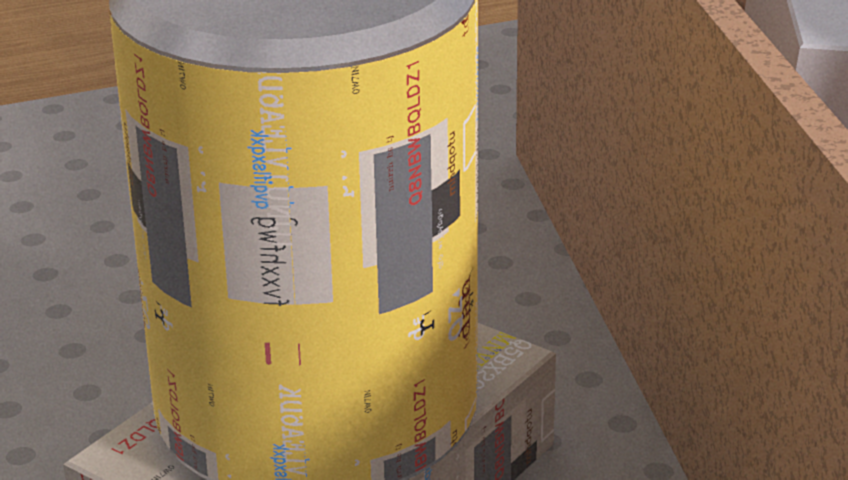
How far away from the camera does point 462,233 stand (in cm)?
39.0

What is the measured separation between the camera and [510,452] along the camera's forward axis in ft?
1.473

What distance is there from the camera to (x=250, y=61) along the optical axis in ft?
1.138

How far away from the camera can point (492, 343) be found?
0.456m

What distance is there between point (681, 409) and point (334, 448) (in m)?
0.102

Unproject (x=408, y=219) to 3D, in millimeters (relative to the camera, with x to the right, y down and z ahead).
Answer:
(-3, -4, 372)

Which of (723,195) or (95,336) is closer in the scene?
(723,195)

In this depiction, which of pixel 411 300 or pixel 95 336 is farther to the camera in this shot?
pixel 95 336

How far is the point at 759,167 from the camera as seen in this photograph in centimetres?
38.1

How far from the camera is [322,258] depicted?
36.8cm

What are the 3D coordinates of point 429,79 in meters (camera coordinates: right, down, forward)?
(0.001, -0.031, 0.361)

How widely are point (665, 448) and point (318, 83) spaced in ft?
0.538

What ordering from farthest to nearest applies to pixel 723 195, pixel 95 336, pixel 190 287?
pixel 95 336, pixel 723 195, pixel 190 287

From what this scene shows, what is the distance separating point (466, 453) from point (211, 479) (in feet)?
0.202

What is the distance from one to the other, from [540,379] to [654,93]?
74 millimetres

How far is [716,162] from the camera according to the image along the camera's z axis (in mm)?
406

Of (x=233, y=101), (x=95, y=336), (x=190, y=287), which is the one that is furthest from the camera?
(x=95, y=336)

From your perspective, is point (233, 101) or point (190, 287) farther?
point (190, 287)

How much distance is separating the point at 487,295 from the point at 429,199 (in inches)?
6.16

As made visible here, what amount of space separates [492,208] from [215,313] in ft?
0.663

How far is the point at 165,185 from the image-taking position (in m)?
0.371

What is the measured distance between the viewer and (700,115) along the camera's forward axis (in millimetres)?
413

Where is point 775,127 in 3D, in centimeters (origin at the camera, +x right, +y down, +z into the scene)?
(6.9, -2.2, 36.9)
